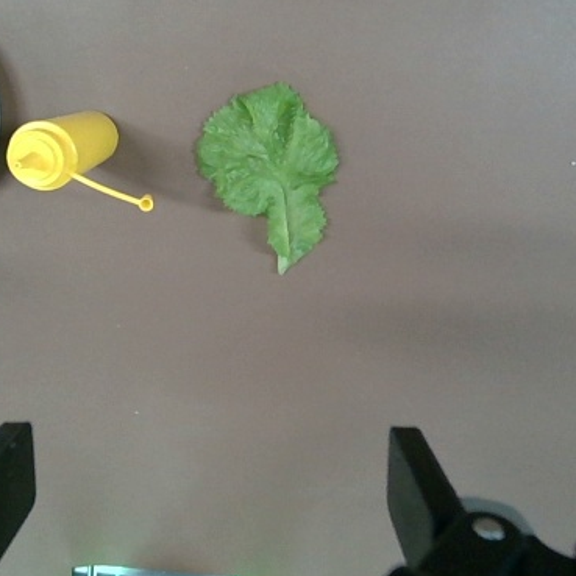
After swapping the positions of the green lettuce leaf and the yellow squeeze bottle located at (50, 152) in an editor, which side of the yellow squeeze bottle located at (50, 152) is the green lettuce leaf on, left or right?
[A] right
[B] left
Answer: B
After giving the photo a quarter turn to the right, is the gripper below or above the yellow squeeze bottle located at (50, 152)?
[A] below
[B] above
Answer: A
